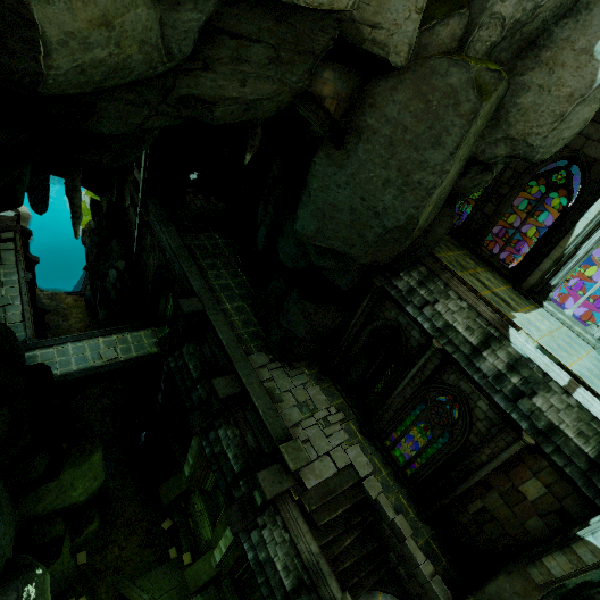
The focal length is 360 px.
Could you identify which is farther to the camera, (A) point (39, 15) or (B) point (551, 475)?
(B) point (551, 475)

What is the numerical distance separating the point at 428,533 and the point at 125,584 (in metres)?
14.2

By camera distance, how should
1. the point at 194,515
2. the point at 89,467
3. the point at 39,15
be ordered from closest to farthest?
the point at 39,15 < the point at 89,467 < the point at 194,515

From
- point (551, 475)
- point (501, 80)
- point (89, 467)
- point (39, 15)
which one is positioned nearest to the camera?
point (39, 15)

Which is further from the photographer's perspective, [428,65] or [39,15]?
[428,65]

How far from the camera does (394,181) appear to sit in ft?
31.8

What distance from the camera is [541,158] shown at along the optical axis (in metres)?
9.73

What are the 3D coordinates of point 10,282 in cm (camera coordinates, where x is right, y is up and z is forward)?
(-1870, 123, 2386)

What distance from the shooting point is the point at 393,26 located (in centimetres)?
724

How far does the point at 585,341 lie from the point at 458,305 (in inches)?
170

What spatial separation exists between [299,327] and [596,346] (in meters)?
10.6

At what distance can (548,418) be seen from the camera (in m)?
10.5

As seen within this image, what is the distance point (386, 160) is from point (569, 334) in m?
8.83

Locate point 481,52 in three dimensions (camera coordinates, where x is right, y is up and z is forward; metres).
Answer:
(4.32, 5.89, 8.19)

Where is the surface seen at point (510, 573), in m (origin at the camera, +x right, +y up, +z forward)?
(6.02, -7.73, 10.81)

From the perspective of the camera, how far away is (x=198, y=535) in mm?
19259

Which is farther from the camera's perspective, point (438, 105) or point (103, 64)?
point (438, 105)

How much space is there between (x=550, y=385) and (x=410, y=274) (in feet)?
18.2

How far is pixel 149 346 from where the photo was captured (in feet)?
78.1

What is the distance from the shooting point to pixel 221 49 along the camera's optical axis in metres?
6.37

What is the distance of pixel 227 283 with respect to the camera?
20035mm

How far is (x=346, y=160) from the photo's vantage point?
32.8 feet

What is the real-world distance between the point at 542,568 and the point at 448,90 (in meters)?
12.8
